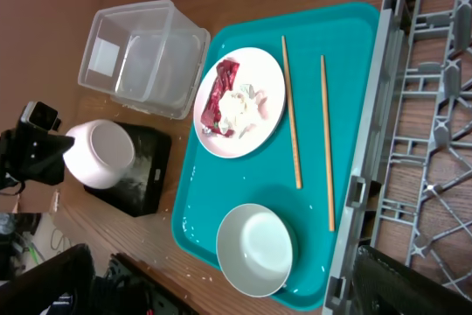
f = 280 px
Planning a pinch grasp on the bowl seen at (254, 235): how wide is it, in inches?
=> 4.3 inches
